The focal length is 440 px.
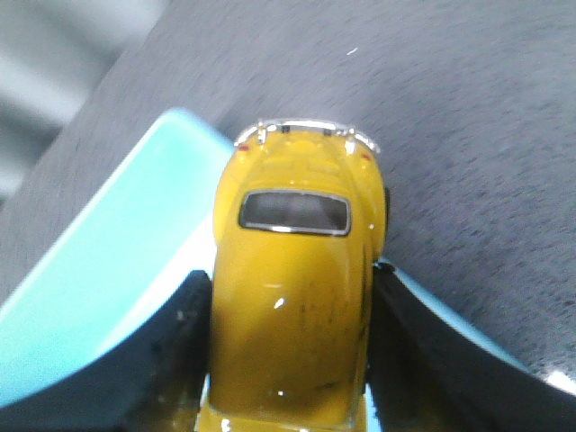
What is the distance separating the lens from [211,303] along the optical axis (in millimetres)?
99

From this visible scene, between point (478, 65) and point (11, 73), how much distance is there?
14.40 inches

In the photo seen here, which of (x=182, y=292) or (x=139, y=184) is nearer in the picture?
(x=182, y=292)

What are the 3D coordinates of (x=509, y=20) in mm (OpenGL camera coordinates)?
(156, 125, -315)

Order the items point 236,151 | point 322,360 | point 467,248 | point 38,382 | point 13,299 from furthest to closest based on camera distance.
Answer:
point 38,382, point 467,248, point 13,299, point 236,151, point 322,360

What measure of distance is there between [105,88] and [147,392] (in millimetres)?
413

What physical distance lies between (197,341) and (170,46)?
0.37 metres

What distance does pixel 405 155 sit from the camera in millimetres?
313

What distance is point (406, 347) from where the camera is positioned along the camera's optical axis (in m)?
0.08

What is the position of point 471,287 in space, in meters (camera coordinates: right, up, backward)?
(0.114, -0.056, -0.278)

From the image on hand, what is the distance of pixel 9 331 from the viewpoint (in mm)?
262

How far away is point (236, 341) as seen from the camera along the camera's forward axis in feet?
0.32

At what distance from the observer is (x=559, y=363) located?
253 mm

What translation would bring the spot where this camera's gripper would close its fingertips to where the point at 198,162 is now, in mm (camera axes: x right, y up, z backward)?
(-57, 56, -167)

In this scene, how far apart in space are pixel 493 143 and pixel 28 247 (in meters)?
0.39

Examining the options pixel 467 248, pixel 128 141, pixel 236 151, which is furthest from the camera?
pixel 128 141

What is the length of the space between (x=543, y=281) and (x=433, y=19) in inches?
7.86

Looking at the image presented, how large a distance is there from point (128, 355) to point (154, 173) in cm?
20.0

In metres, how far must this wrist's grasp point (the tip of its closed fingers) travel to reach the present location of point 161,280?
0.24

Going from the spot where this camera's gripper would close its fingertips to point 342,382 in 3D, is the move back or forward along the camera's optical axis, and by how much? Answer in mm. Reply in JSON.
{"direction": "back", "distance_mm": 19}

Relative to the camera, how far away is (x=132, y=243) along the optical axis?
0.29 meters

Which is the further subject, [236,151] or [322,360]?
[236,151]

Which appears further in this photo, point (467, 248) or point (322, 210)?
point (467, 248)

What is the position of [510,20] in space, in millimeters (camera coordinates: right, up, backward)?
(156, 125, -315)

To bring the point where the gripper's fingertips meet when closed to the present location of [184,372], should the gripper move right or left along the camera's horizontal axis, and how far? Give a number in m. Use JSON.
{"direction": "left", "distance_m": 0.018}

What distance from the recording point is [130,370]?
2.65 inches

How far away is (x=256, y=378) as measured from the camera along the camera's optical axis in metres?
0.10
